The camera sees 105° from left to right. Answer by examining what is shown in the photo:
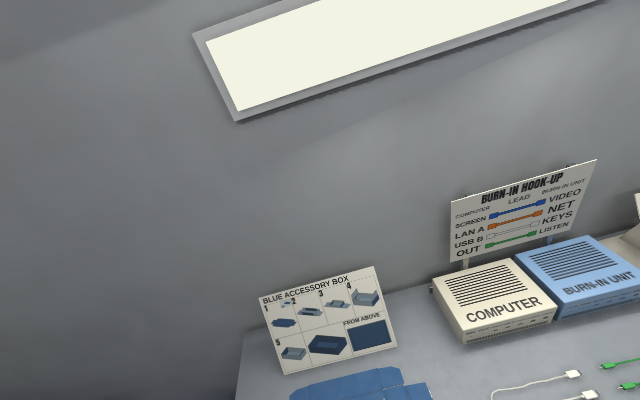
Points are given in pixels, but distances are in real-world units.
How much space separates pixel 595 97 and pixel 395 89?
21.92 inches

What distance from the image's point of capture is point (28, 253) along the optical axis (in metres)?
0.747

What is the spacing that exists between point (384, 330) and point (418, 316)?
0.161 metres

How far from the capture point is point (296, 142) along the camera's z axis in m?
0.645

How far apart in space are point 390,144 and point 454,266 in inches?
24.92

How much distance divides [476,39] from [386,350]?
0.946 meters

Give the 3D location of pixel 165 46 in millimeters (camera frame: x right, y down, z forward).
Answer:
(-312, -310, 504)

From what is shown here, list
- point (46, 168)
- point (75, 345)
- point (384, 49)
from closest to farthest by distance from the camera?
point (384, 49) → point (46, 168) → point (75, 345)

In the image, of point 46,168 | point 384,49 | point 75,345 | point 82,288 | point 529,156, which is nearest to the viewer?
point 384,49

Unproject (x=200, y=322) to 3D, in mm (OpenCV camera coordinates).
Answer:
(-492, 504, 1026)

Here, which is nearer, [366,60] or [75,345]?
[366,60]

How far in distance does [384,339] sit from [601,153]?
90.6 cm

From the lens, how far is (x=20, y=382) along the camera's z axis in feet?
3.709

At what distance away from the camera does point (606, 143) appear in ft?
2.461

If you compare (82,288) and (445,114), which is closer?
(445,114)

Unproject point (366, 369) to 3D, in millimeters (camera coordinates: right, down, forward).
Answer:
(158, 577, 849)

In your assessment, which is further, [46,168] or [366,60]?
[46,168]

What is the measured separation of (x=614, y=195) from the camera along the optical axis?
87.5 cm

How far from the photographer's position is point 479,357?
0.788m

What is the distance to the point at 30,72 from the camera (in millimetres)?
504

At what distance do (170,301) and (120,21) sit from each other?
0.873 meters

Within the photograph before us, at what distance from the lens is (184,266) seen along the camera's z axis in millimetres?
844

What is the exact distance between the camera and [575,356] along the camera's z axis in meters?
0.726
